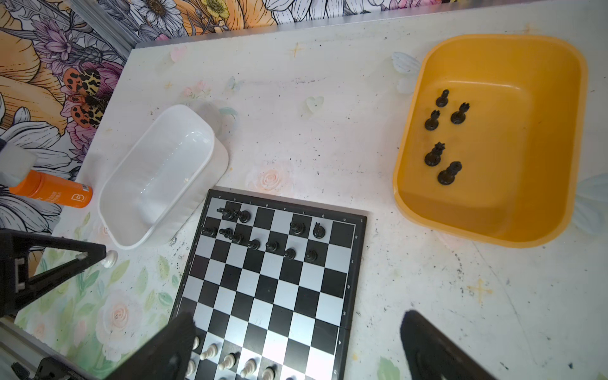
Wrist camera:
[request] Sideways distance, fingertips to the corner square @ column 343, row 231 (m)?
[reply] right by 0.068 meters
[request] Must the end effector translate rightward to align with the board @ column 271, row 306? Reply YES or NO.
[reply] NO
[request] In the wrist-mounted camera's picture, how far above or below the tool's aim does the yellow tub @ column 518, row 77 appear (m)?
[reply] up by 0.098 meters
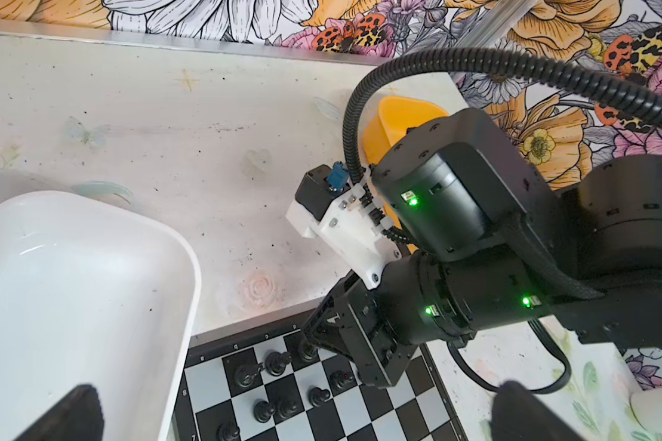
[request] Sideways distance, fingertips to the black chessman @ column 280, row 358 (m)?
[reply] left by 0.015 meters
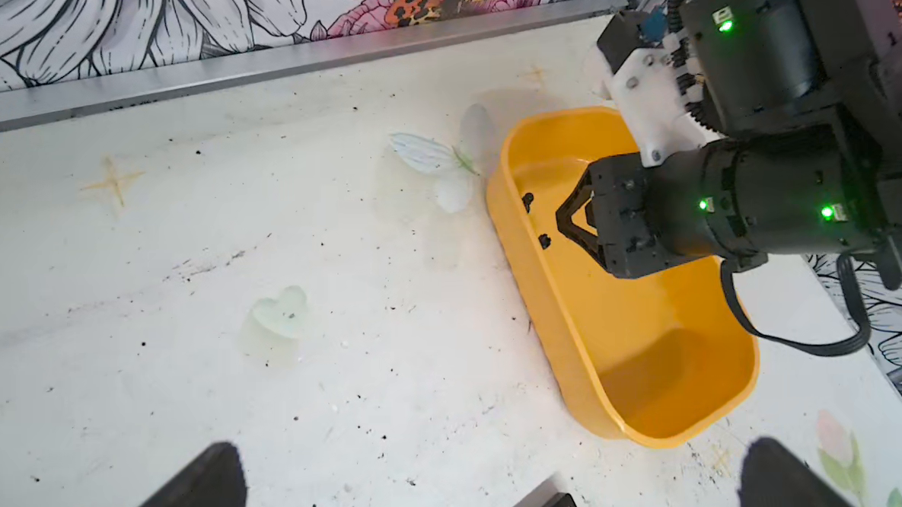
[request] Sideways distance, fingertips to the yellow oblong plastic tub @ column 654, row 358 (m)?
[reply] right by 0.138 meters
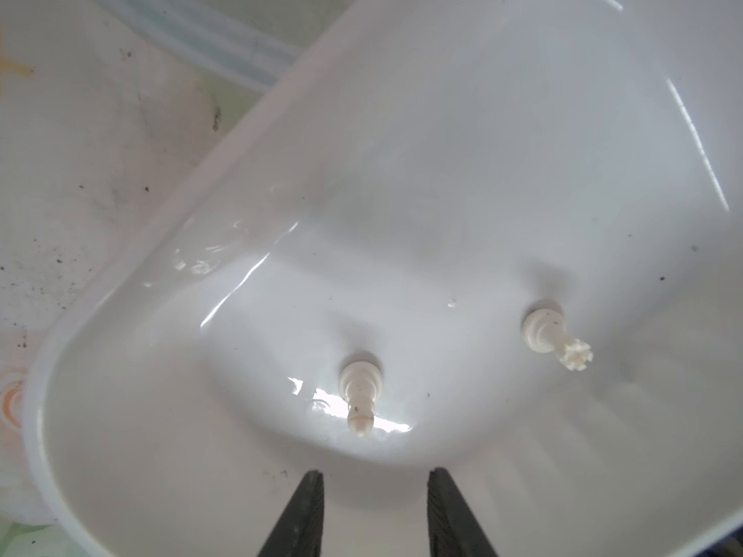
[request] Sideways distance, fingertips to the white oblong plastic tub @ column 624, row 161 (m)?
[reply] right by 0.098 meters
